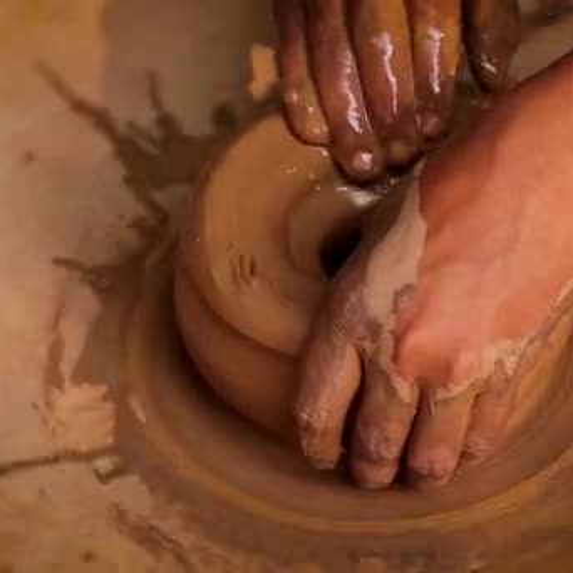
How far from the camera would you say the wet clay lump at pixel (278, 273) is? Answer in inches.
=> roughly 43.0 inches
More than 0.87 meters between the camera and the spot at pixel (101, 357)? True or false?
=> true
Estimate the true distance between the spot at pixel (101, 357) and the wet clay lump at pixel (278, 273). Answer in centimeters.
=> roughly 13.6 centimeters
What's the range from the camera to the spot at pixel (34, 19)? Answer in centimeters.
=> roughly 134.8 centimeters
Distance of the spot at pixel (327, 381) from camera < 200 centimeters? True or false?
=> true
